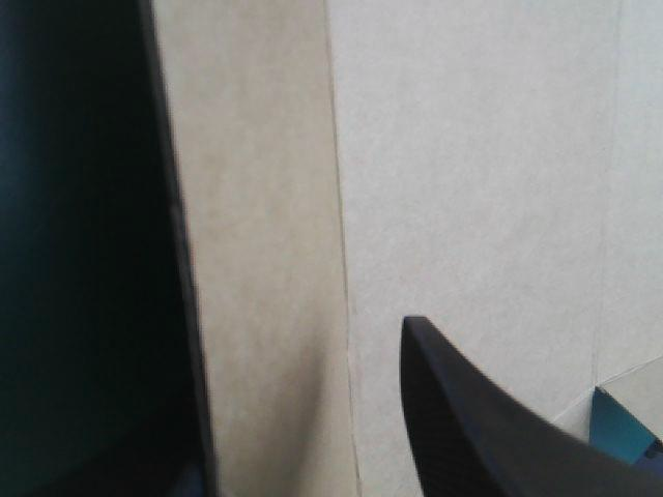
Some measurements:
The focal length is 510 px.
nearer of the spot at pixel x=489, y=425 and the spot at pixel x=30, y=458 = spot at pixel x=489, y=425
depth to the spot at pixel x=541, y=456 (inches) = 2.6
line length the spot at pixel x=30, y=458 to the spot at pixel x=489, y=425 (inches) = 4.1
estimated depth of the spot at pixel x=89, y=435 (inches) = 4.9
